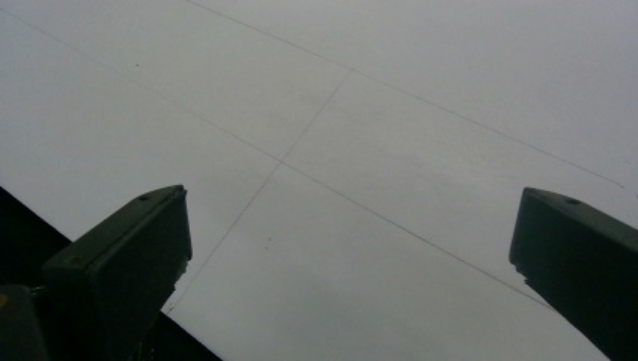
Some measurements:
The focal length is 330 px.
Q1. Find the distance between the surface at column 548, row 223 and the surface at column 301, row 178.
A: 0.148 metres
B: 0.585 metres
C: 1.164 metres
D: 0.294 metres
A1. A

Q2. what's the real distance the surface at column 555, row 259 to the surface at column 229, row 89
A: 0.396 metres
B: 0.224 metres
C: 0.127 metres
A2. B

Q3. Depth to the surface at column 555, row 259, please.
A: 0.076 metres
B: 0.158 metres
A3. A

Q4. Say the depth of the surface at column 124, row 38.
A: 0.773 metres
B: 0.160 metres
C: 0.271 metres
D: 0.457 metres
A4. C

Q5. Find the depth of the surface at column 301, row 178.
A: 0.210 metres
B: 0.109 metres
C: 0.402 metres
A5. A

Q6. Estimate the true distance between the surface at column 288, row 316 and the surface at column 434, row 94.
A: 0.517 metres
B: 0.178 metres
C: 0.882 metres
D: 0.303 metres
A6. B

